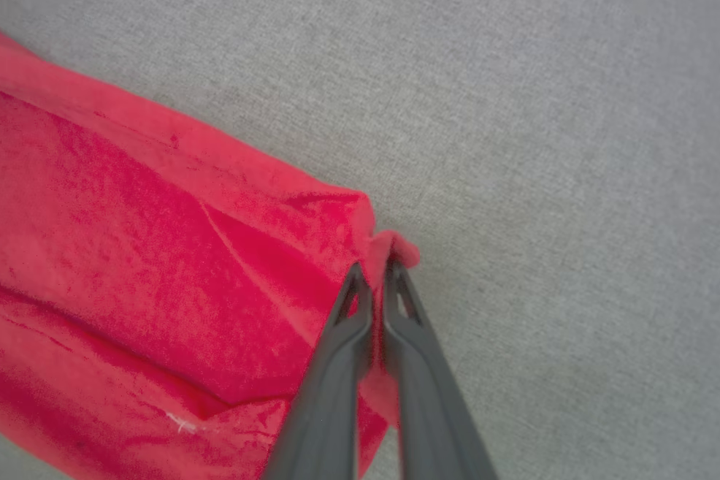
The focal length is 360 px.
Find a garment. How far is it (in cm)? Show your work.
Pixel: (124, 269)
Endpoints: (12, 440), (170, 109)
Apparent size = sqrt((170 - 12)**2 + (440 - 109)**2) = 367 px
Real size ~ 17.4 cm
Distance from the camera = focal length * real size / apparent size = 360 * 17.4 / 367 = 17.1 cm
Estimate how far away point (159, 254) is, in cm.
16.7
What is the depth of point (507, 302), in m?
0.168
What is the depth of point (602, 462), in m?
0.164
